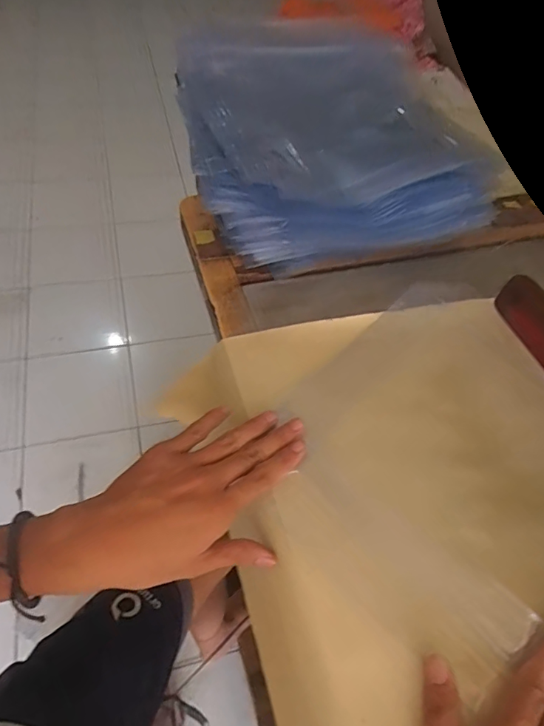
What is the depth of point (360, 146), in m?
0.521
